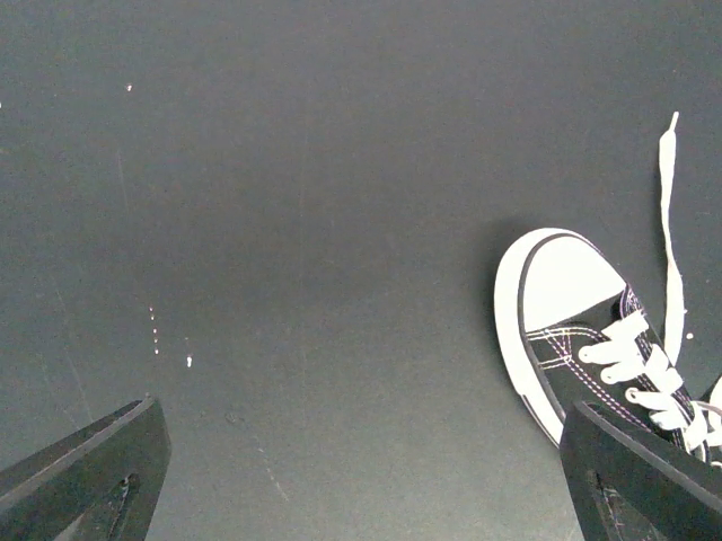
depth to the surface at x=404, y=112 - 33.4 cm.
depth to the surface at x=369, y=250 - 29.8 cm.
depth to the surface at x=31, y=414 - 24.9 cm.
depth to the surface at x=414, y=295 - 29.2 cm.
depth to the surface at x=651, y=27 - 38.5 cm.
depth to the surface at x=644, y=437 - 7.4 cm.
